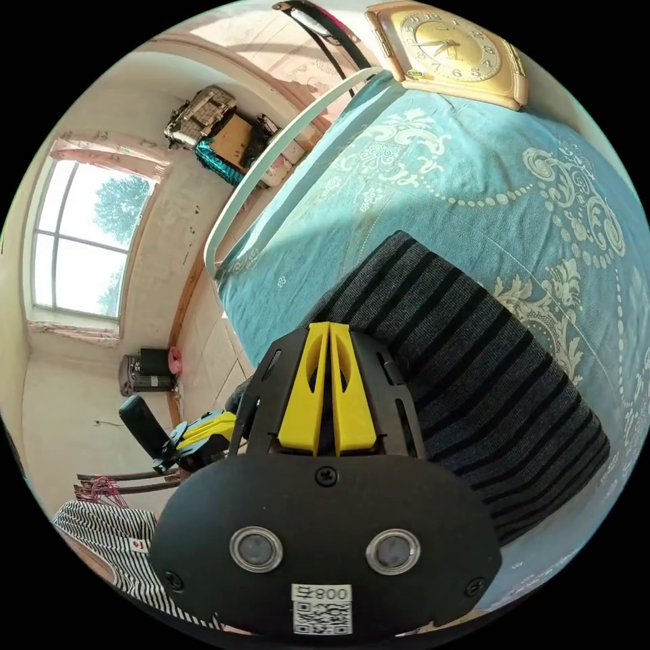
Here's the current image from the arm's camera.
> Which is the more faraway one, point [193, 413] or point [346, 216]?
point [193, 413]
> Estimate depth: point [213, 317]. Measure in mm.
1592 mm
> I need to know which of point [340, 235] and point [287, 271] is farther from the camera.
point [287, 271]
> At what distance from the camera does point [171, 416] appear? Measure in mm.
2099 mm
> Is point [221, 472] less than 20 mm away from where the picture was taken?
no
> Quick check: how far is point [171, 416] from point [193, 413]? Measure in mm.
890 mm
